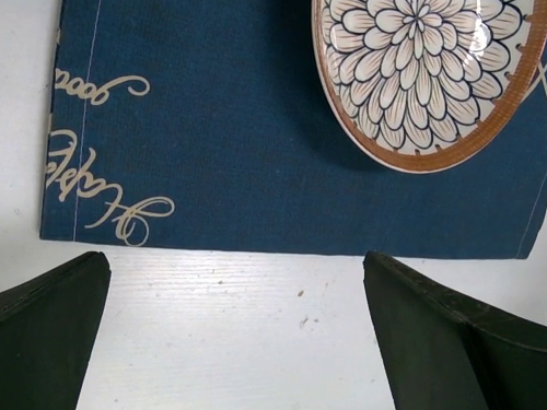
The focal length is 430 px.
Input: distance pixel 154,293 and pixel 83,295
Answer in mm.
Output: 154
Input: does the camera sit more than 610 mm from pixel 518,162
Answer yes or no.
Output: No
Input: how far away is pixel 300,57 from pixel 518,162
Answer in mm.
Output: 254
